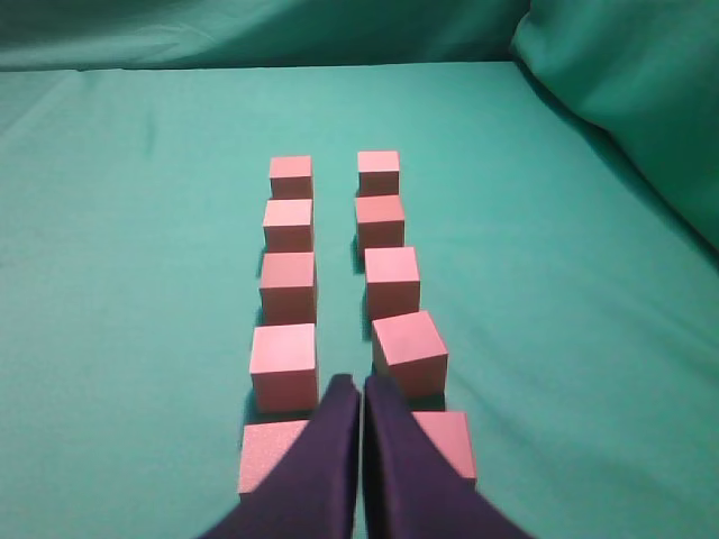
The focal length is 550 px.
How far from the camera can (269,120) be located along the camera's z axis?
0.539 m

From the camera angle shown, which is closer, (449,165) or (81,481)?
(81,481)

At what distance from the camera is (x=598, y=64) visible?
1.647 feet

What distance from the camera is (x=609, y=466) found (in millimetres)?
239

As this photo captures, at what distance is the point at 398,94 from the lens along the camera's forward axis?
0.598m

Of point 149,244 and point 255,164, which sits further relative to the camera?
point 255,164

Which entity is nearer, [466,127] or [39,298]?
[39,298]

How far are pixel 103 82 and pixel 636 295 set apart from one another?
1.912 feet

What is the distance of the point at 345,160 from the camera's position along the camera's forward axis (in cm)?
47.5

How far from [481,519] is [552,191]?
0.400 metres

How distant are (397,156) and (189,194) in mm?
160

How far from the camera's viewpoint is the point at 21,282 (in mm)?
336

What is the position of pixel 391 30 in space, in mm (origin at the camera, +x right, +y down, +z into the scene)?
(36, -271, 686)

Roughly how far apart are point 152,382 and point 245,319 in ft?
0.193

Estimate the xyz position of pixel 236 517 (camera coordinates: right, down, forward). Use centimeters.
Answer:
(-1.6, 3.3, 6.9)

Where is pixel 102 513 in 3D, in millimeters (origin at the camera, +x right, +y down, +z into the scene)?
(-104, 106, 222)

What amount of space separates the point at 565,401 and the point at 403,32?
54.5 centimetres

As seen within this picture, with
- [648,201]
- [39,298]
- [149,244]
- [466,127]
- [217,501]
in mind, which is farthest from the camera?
[466,127]

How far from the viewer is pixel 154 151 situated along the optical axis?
0.482 meters

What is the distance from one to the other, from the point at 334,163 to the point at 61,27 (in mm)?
447

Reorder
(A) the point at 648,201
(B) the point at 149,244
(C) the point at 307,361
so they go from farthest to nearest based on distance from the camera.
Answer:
(A) the point at 648,201, (B) the point at 149,244, (C) the point at 307,361

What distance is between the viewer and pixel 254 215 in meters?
0.397

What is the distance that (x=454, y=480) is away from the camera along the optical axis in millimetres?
78
